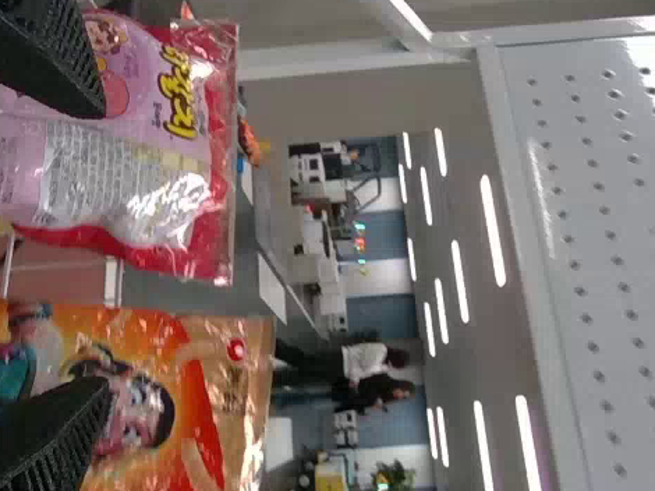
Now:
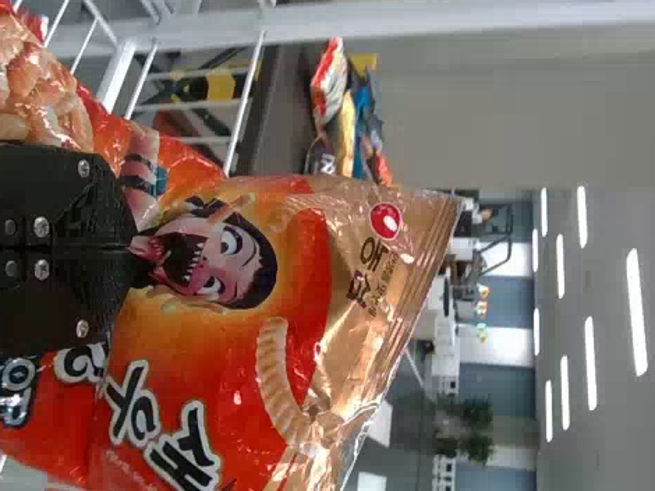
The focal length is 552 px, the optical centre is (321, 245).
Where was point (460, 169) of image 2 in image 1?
[323, 123]
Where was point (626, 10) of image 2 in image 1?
[416, 58]
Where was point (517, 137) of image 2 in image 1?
[371, 89]
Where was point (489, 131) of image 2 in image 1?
[346, 85]
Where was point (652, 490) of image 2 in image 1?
[518, 382]
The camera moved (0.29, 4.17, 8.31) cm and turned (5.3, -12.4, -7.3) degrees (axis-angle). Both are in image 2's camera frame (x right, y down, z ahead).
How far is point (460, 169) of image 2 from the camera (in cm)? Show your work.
In image 1: (323, 123)
Lens distortion: small
With the camera's turn undone = (323, 123) rotated by (-5.3, 12.4, 7.3) degrees = (456, 182)
Shift in y = 182 − 169 = 13 px
Pixels from centre = 182 − 245 = -63 px
Depth = (focal length × move down − pixels from centre × move ahead) / shift = (552 × 4.17 − (-63) × 8.31) / 13 = (2301.84 − (-523.53)) / 13 = 2825.37 / 13 = 217.3 cm
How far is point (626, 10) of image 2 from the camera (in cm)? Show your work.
In image 1: (416, 58)
Lens distortion: small
With the camera's turn undone = (416, 58) rotated by (-5.3, 12.4, 7.3) degrees = (563, 125)
Shift in y = 125 − 10 = 115 px
Pixels from centre = 125 − 245 = -120 px
Depth = (focal length × move down − pixels from centre × move ahead) / shift = (552 × 4.17 − (-120) × 8.31) / 115 = (2301.84 − (-997.2)) / 115 = 3299.04 / 115 = 28.7 cm
